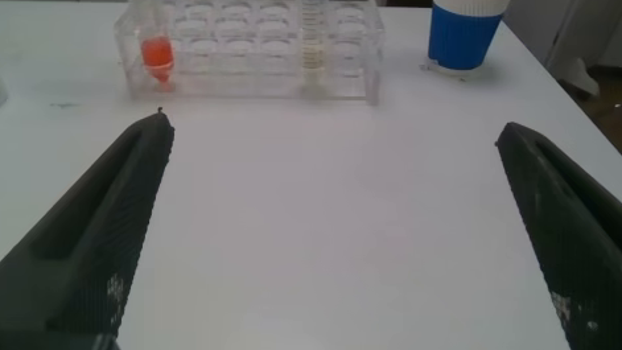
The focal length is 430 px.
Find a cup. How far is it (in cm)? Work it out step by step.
Position in the image: (456, 12)
Endpoints: (432, 19), (497, 24)
Span in the image = √((497 - 432)² + (24 - 19)²) = 65 px
Real span ≈ 6.3 cm
Depth = focal length · real span / span in the image = 430 · 6.3 / 65 = 41.7 cm
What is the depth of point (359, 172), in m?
0.341
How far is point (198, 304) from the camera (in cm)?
25.3
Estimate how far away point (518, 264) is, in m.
0.275
